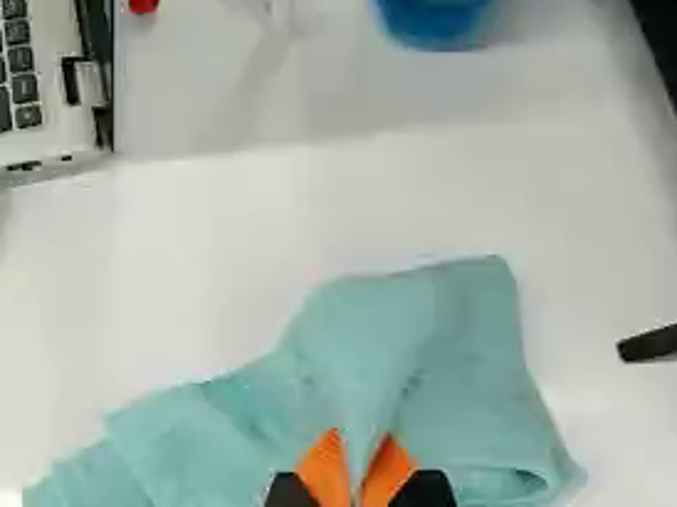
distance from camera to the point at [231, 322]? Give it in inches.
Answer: 11.0 in
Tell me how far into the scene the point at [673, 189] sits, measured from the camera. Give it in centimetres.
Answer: 31.6 cm
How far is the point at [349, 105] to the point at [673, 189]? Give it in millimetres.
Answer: 177 mm
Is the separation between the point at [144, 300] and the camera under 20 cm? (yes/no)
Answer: no
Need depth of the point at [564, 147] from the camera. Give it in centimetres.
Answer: 32.6 cm
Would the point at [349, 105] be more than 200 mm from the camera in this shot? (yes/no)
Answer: yes
